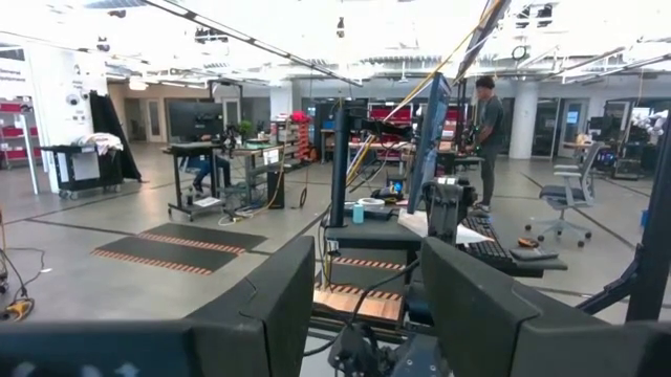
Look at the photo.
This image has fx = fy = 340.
[request] What depth would a depth sensor at the camera report for the point at [8, 204] in m?
[reply] The point at [8, 204] has a depth from the camera of 4.33 m.
[request] What depth would a depth sensor at the camera report for the point at [251, 189] in m?
[reply] The point at [251, 189] has a depth from the camera of 4.25 m.
[request] What depth would a depth sensor at the camera report for the point at [71, 258] in m?
[reply] The point at [71, 258] has a depth from the camera of 3.01 m.
[request] What depth would a depth sensor at the camera report for the point at [643, 122] in m?
[reply] The point at [643, 122] has a depth from the camera of 4.64 m.
[request] What depth would a depth sensor at the camera report for the point at [459, 361] in m?
[reply] The point at [459, 361] has a depth from the camera of 0.08 m.
[request] What depth would a depth sensor at the camera report for the point at [177, 60] in m?
[reply] The point at [177, 60] has a depth from the camera of 4.60 m.
[request] Depth to the point at [73, 74], please. (in m)
[reply] Looking through the camera, the point at [73, 74] is about 4.23 m away.
